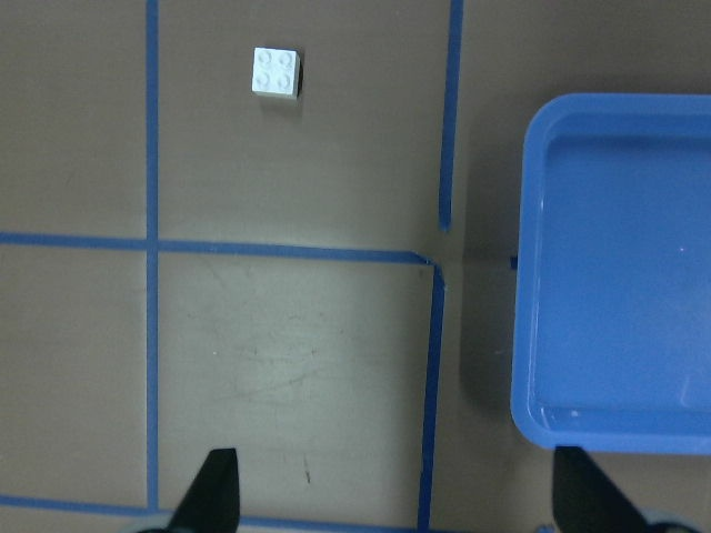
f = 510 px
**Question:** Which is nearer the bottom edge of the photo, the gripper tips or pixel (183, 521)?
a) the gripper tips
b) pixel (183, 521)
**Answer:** b)

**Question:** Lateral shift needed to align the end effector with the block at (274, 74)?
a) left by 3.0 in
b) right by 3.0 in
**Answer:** a)

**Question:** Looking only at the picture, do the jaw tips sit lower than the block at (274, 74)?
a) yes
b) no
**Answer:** a)

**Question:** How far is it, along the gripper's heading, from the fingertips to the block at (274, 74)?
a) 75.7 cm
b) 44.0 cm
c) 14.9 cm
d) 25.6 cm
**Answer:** d)

